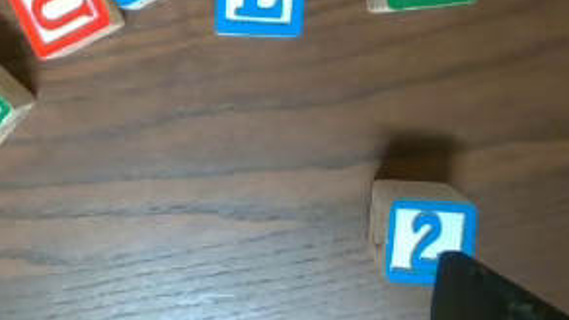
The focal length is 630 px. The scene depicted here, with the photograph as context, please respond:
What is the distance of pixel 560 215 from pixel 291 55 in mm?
122

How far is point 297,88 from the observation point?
25.4 cm

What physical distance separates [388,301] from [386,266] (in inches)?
1.62

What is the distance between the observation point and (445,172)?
10.45 inches

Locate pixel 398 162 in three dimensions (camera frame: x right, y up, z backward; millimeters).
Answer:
(43, 0, -263)

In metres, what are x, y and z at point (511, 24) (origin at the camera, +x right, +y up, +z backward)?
(0.085, 0.052, -0.256)

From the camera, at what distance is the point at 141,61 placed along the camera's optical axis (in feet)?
0.806

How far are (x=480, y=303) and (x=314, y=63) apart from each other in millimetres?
172

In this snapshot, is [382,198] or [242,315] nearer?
[382,198]

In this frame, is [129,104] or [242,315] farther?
[242,315]

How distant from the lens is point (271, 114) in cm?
25.5

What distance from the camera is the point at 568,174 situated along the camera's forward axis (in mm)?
270

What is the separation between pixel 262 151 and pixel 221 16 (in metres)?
0.063

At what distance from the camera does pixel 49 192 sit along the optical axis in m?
0.253

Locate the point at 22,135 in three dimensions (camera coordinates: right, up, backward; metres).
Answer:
(-0.108, 0.009, -0.247)

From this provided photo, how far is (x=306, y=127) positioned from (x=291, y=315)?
7.8 cm

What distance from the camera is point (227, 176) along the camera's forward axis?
25.8 cm

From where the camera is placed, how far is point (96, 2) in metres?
0.210

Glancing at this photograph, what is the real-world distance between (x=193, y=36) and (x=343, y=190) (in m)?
0.086

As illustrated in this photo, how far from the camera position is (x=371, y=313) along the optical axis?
275 millimetres
